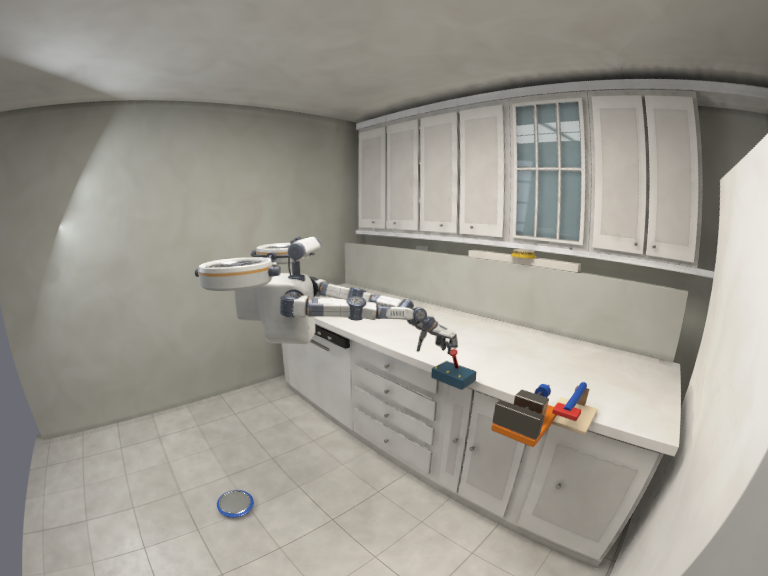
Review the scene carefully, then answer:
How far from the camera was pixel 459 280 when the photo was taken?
2.580m

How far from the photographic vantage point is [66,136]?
63.60 inches

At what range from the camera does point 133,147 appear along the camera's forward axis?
2048 millimetres

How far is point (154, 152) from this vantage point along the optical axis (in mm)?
2185

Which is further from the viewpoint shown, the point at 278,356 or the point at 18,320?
the point at 278,356

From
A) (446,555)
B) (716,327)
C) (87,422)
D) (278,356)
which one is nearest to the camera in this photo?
(716,327)

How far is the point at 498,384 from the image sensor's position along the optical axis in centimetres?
146.5

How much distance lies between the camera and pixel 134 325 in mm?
2301

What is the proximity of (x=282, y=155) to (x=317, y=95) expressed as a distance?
70.9cm

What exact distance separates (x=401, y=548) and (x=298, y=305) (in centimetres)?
138.3

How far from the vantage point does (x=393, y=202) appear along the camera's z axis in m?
3.085

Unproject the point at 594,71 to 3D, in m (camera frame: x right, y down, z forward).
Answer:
(1.389, -1.429, 1.637)

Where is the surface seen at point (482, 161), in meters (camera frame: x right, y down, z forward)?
(0.735, -0.944, 2.362)

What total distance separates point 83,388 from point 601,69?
4541 mm

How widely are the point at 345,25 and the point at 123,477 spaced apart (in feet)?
10.393

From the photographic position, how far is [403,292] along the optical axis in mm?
3033

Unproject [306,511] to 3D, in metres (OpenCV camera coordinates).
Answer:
(-0.458, 1.321, 1.687)

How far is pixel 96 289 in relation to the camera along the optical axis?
2033 millimetres

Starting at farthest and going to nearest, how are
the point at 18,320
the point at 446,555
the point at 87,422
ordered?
the point at 87,422
the point at 18,320
the point at 446,555

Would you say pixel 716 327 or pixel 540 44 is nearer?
pixel 716 327

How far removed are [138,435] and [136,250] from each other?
1.521m

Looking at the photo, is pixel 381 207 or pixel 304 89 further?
pixel 381 207

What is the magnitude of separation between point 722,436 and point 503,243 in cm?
199.5
